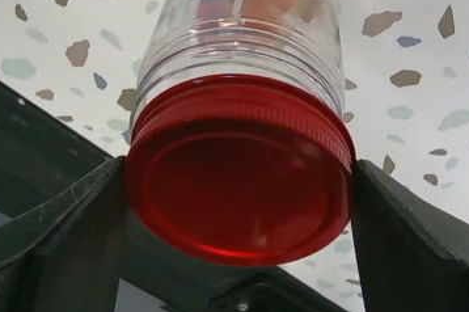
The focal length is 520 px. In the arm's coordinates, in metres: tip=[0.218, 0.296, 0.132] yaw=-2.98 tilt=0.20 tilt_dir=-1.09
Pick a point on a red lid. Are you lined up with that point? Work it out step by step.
Red lid: pixel (239, 171)
Where the gripper would land: (240, 168)
Gap right in the image ≈ 0.001 m
Gap up in the image ≈ 0.006 m
Image right, in the arm's axes = (cos(yaw), sin(yaw)) = (cos(-2.98), sin(-2.98)) = (-0.987, -0.161)
Image up, in the arm's axes = (-sin(yaw), cos(yaw)) = (0.161, -0.987)
Move = gap right · image right + gap up · image up = 0.001 · (-0.987, -0.161) + 0.006 · (0.161, -0.987) = (0.000, -0.006) m
Goal = tip + move = (0.218, 0.296) + (0.000, -0.006) = (0.218, 0.290) m
Length of the move = √(0.000² + (-0.006)²) = 0.006 m
Lined up (within 0.02 m)? 0.006 < 0.02, so yes
